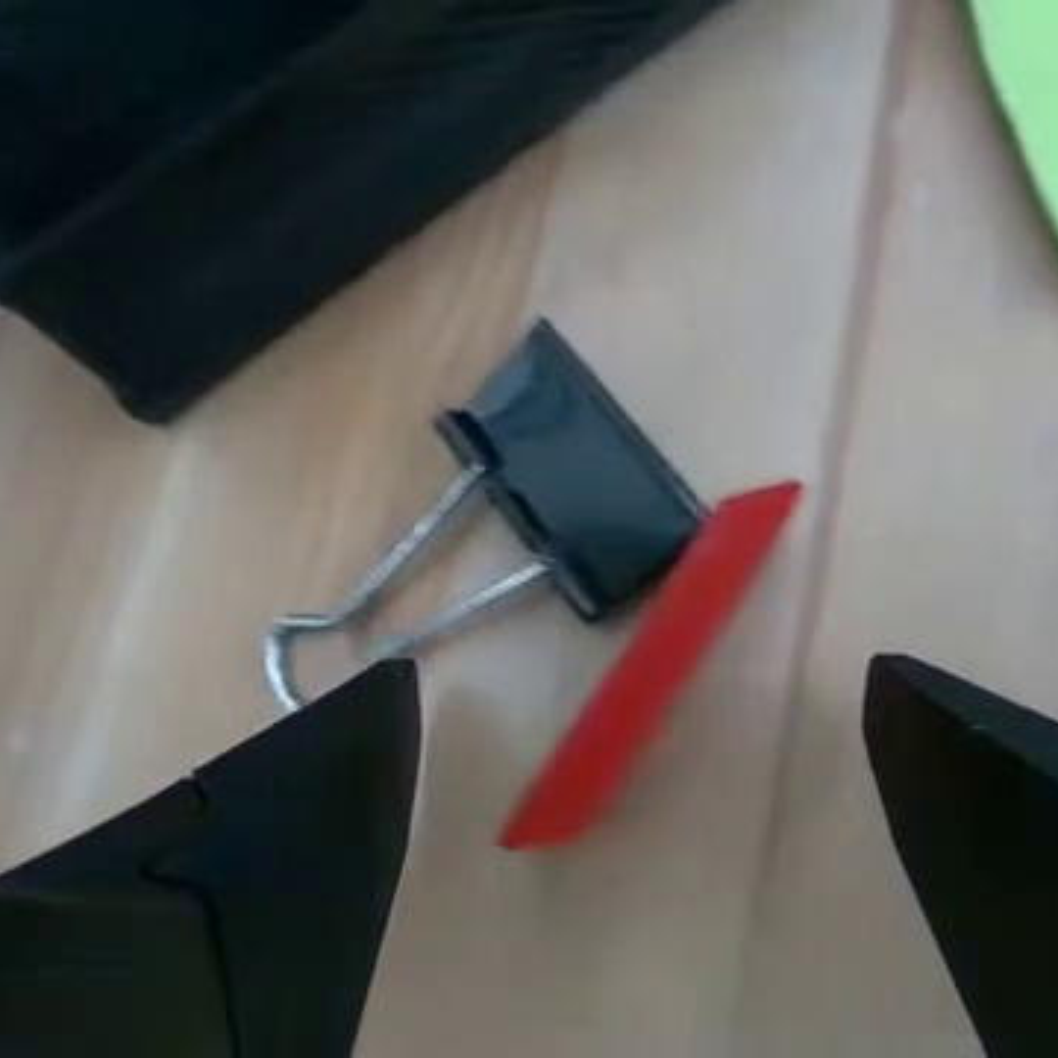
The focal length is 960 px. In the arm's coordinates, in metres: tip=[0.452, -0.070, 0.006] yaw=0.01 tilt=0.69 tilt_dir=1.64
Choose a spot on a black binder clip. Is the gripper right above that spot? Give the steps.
Black binder clip: at (571, 501)
Going straight down, the gripper lands at: (650, 703)
Gap right in the picture ≈ -0.009 m
Gap up in the picture ≈ 0.026 m
Picture right, in the arm's axes = (cos(yaw), sin(yaw)) = (cos(0.01), sin(0.01)) = (1.000, 0.010)
Picture up, in the arm's axes = (-sin(yaw), cos(yaw)) = (-0.010, 1.000)
Move = gap right × picture right + gap up × picture up = -0.009 × (1.000, 0.010) + 0.026 × (-0.010, 1.000) = (-0.009, 0.026) m
Target = tip + move = (0.452, -0.070) + (-0.009, 0.026) = (0.443, -0.044) m
Distance to move = √((-0.009)² + 0.026²) = 0.028 m
Lined up (within 0.02 m)? 0.028 ≥ 0.02, so no
